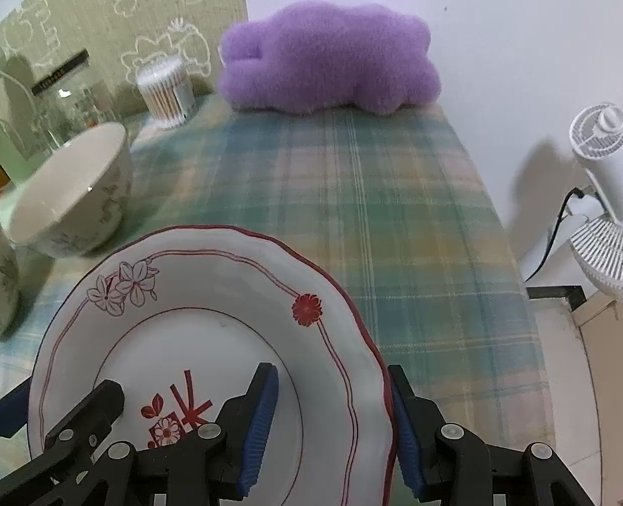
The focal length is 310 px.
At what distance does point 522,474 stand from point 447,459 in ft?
0.076

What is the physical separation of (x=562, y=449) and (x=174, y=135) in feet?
4.147

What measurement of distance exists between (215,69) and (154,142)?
0.127 metres

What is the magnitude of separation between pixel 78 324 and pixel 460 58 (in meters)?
0.464

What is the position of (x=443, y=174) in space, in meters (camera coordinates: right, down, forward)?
(0.108, -0.068, 0.233)

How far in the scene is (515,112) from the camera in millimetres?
358

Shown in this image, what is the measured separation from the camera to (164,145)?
0.955ft

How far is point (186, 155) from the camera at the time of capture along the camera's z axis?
272 mm

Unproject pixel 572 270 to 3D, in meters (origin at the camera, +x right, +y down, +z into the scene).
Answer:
(0.843, 0.024, 0.734)

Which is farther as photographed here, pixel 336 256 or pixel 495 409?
pixel 336 256

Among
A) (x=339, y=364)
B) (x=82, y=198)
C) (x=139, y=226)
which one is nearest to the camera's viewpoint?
(x=339, y=364)

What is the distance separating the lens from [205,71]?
332 millimetres

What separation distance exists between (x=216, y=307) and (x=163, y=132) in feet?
0.888

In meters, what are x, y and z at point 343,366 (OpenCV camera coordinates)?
(0.011, 0.039, 0.102)

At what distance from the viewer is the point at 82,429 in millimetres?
81

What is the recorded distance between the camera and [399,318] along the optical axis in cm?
16.7

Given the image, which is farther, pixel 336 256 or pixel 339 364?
pixel 336 256

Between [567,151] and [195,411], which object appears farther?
[567,151]

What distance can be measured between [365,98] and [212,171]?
0.162m

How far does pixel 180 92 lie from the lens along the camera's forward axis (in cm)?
28.6

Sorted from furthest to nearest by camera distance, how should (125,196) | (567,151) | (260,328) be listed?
(567,151), (125,196), (260,328)

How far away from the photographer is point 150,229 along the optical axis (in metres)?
0.221

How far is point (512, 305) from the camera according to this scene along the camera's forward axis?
0.164 meters
